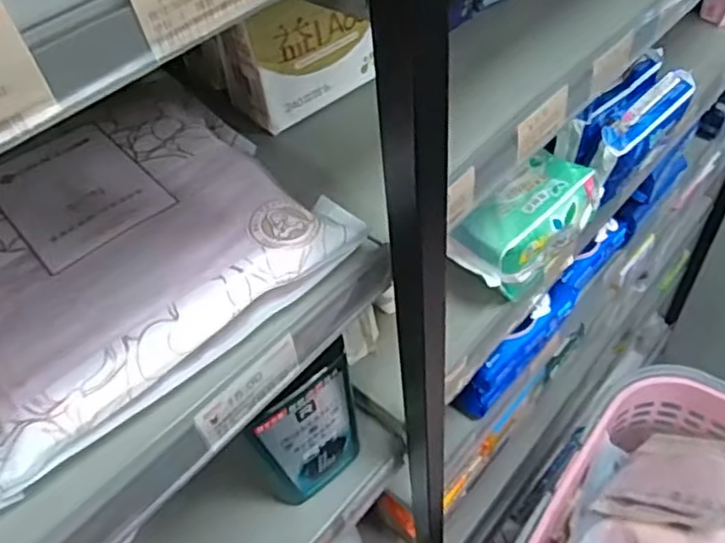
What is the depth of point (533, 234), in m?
0.526
